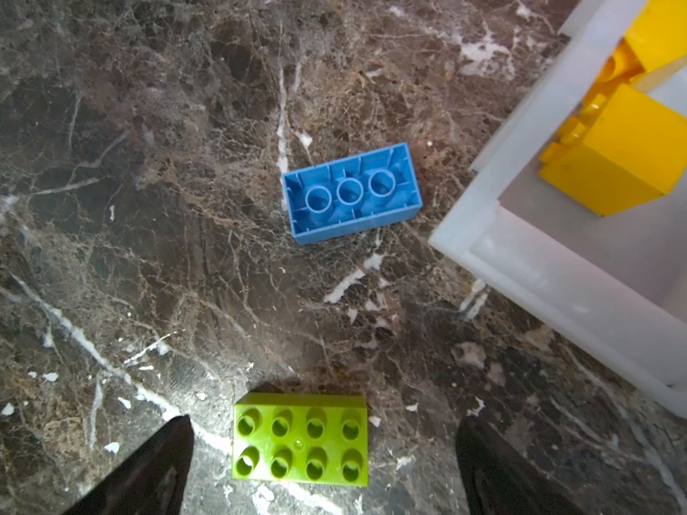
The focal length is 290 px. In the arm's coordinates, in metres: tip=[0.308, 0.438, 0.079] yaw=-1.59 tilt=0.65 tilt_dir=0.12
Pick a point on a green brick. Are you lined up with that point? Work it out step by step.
Green brick: at (301, 437)
Where the gripper would land if lowered straight down: (329, 393)
Gap right in the image ≈ -0.013 m
Gap up in the image ≈ -0.016 m
Image right, in the arm's axes = (cos(yaw), sin(yaw)) = (cos(-1.59), sin(-1.59)) = (-0.019, -1.000)
Image up, in the arm's axes = (-sin(yaw), cos(yaw)) = (1.000, -0.019)
Move = gap right × image right + gap up × image up = -0.013 × (-0.019, -1.000) + (-0.016) × (1.000, -0.019) = (-0.016, 0.013) m
Goal = tip + move = (0.308, 0.438) + (-0.016, 0.013) = (0.292, 0.451) m
Length of the move = √((-0.016)² + 0.013²) = 0.021 m
Lined up (within 0.02 m)? 0.021 ≥ 0.02, so no
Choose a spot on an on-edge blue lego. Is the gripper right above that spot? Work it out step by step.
On-edge blue lego: at (355, 194)
Where the gripper would land if lowered straight down: (329, 393)
Gap right in the image ≈ 0.015 m
Gap up in the image ≈ 0.093 m
Image right, in the arm's axes = (cos(yaw), sin(yaw)) = (cos(-1.59), sin(-1.59)) = (-0.019, -1.000)
Image up, in the arm's axes = (-sin(yaw), cos(yaw)) = (1.000, -0.019)
Move = gap right × image right + gap up × image up = 0.015 × (-0.019, -1.000) + 0.093 × (1.000, -0.019) = (0.093, -0.017) m
Goal = tip + move = (0.308, 0.438) + (0.093, -0.017) = (0.401, 0.421) m
Length of the move = √(0.093² + (-0.017)²) = 0.095 m
Lined up (within 0.02 m)? 0.095 ≥ 0.02, so no
